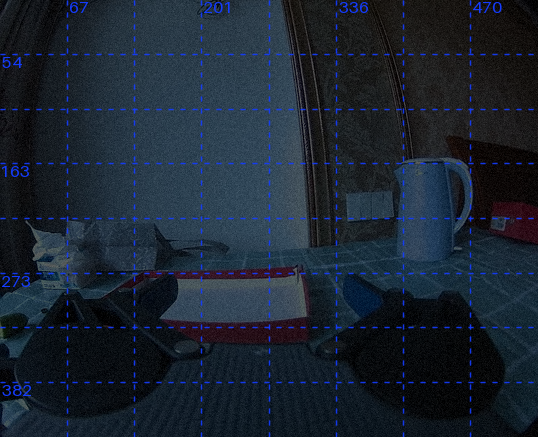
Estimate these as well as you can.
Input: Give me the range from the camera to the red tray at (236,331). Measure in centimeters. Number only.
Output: 26.8
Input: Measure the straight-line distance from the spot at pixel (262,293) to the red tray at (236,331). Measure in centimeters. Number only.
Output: 15.5
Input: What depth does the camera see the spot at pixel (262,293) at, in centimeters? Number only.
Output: 42.0
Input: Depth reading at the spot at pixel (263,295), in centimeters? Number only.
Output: 41.2
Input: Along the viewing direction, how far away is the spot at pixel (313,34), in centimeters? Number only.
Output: 72.3
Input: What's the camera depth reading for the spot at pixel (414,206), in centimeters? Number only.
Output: 49.5
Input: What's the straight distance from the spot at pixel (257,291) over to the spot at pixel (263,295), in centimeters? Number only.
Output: 2.0
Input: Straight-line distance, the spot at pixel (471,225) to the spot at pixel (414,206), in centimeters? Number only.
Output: 53.7
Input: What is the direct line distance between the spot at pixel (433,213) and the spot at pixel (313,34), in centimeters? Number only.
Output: 72.7
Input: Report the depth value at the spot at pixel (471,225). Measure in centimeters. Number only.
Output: 72.6
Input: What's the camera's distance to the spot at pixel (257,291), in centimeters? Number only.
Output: 42.9
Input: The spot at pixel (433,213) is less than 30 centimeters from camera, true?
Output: No.
